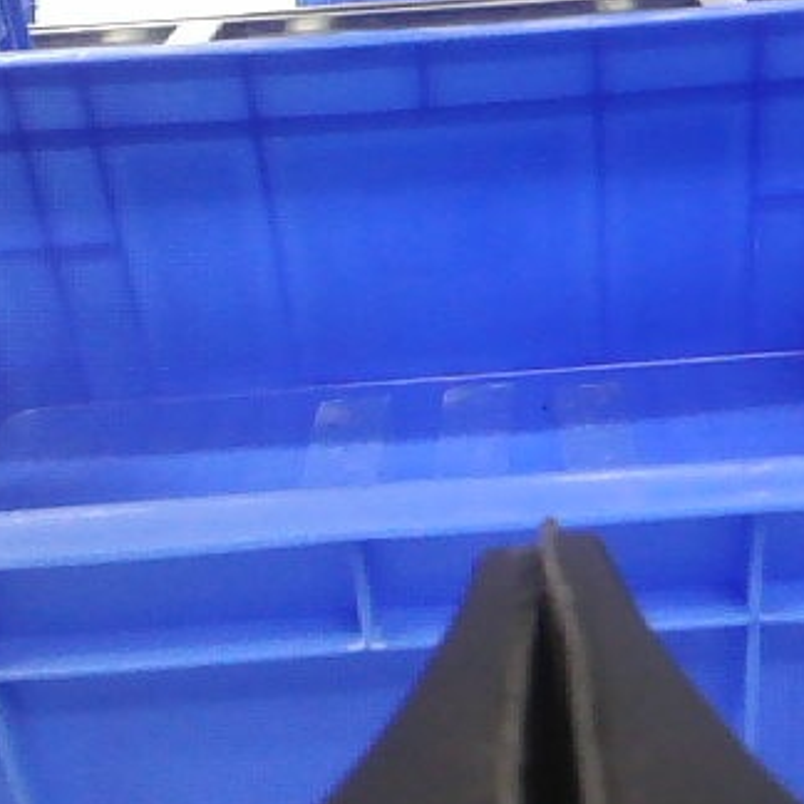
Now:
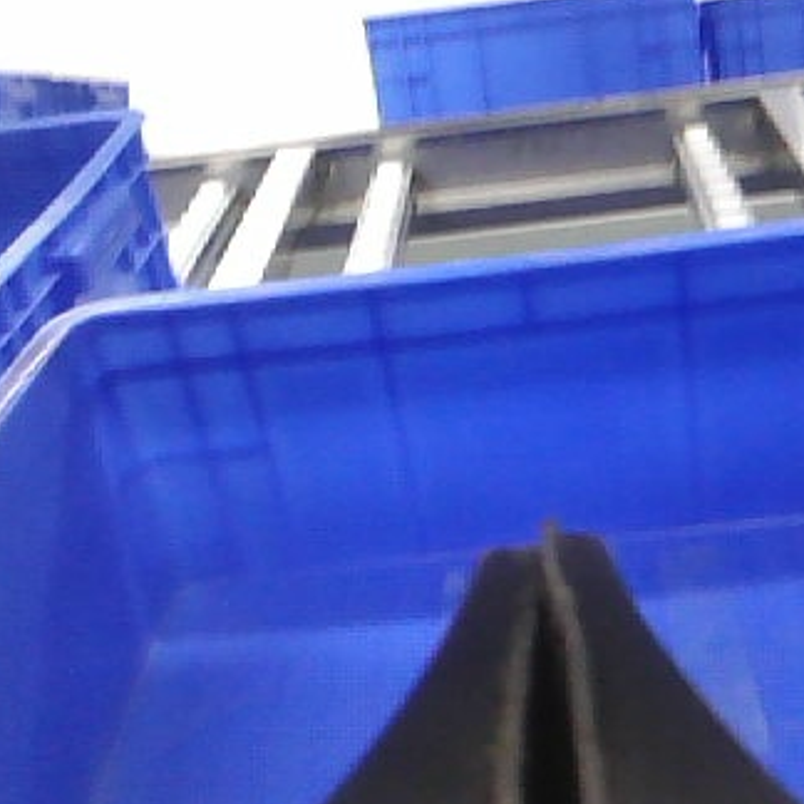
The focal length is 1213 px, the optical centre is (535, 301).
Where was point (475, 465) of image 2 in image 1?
[358, 277]
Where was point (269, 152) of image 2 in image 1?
[172, 23]
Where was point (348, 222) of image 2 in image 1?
hidden
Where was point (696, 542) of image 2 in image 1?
[600, 376]
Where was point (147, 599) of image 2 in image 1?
out of view
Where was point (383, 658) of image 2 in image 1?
[246, 483]
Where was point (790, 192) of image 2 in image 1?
hidden
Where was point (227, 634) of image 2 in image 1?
[66, 453]
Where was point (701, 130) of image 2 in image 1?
hidden
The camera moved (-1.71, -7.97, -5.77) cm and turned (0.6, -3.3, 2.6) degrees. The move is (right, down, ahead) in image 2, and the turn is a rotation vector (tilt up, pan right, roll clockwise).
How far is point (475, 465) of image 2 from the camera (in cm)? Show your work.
Match in image 1: (358, 277)
Lens distortion: small
Corrected for the turn = (358, 277) rotated by (-0.6, 3.3, -2.6) degrees = (428, 296)
Shift in y = 296 − 465 = -169 px
Pixels from centre = 296 − 301 = -5 px
Depth = (focal length × move down − pixels from centre × move ahead) / shift = (1213 × (-7.97) − (-5) × (-5.77)) / (-169) = (-9667.61 − 28.85) / (-169) = -9696.46 / (-169) = 57.4 cm
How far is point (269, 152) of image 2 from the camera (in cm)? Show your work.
Match in image 1: (172, 23)
Lens distortion: small
Corrected for the turn = (172, 23) rotated by (-0.6, 3.3, -2.6) degrees = (236, 55)
Shift in y = 55 − 152 = -97 px
Pixels from centre = 55 − 301 = -246 px
Depth = (focal length × move down − pixels from centre × move ahead) / shift = (1213 × (-7.97) − (-246) × (-5.77)) / (-97) = (-9667.61 − 1419.42) / (-97) = -11087.03 / (-97) = 114.3 cm
